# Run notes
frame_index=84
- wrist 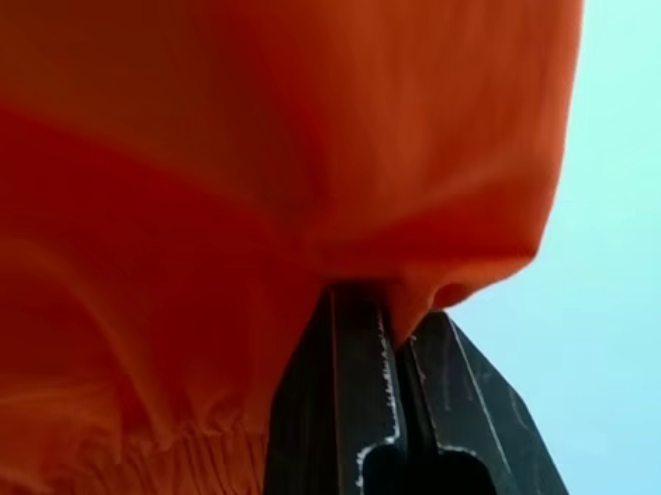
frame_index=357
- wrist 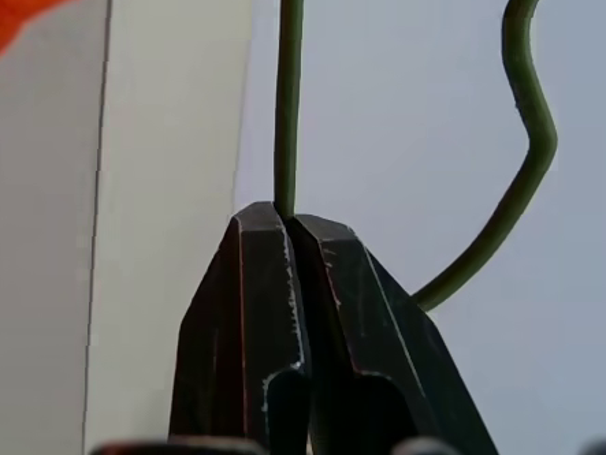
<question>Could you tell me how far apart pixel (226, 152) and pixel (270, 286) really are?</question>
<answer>approximately 21.5 in</answer>
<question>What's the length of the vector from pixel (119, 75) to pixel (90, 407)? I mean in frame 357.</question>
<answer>approximately 9.6 in</answer>
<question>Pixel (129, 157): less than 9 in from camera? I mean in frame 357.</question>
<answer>no</answer>
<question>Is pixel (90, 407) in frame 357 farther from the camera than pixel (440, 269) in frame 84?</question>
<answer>yes</answer>
